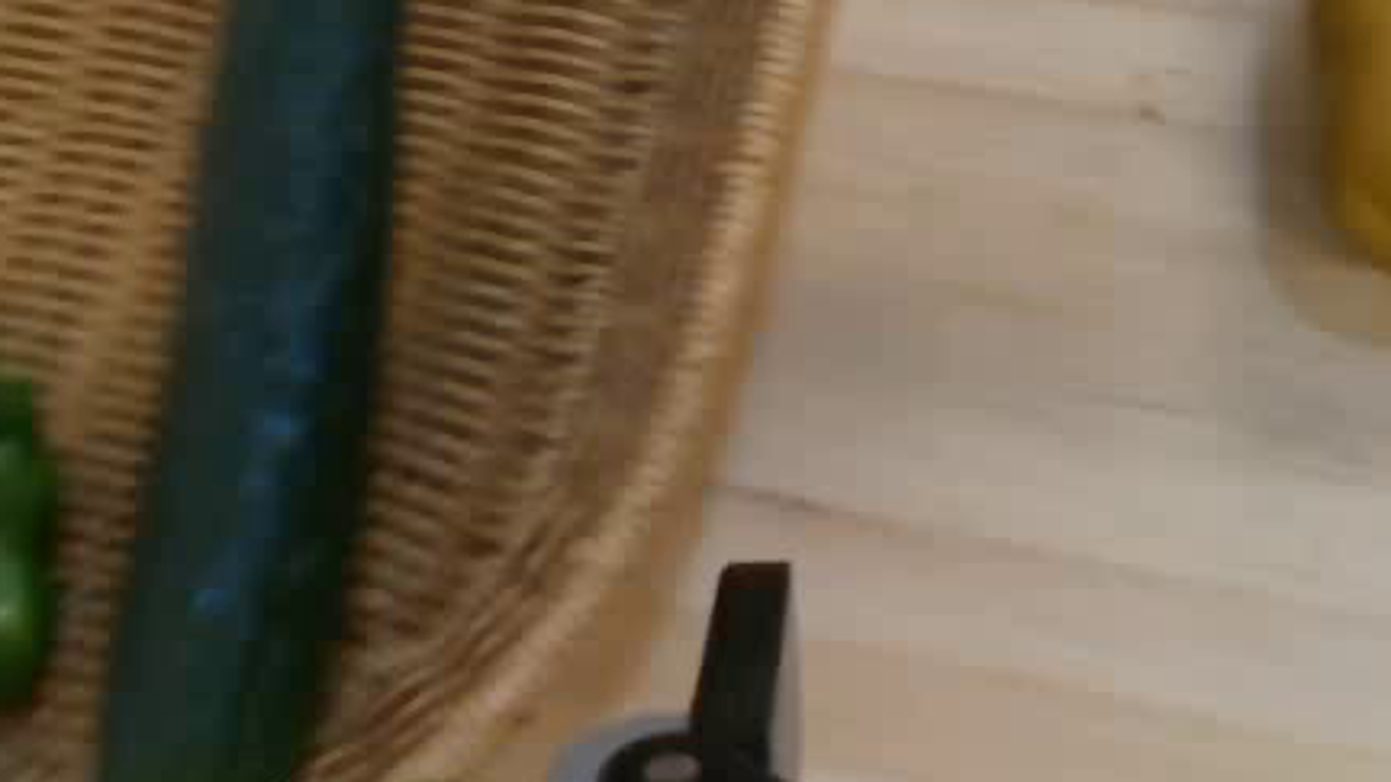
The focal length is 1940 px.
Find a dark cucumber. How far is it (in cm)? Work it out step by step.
Position in the image: (252, 503)
Opposite edges: (193, 193), (390, 221)
Span in pixels = √((390 − 193)² + (221 − 193)²) = 199 px
Actual span ≈ 3.5 cm
Depth = focal length × actual span / span in pixels = 1940 × 3.5 / 199 = 34.1 cm
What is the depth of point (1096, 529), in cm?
37.1
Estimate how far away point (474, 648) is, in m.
0.367
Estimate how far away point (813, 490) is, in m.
0.382
